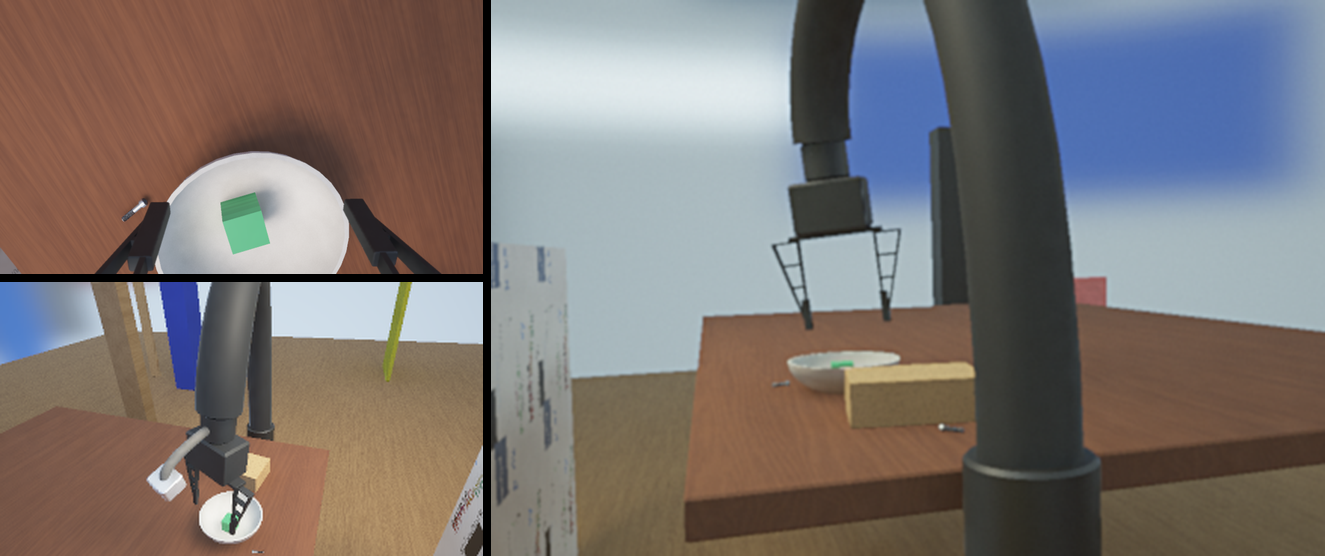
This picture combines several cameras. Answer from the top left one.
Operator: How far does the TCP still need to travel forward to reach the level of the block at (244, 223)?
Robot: 35 millimetres more.
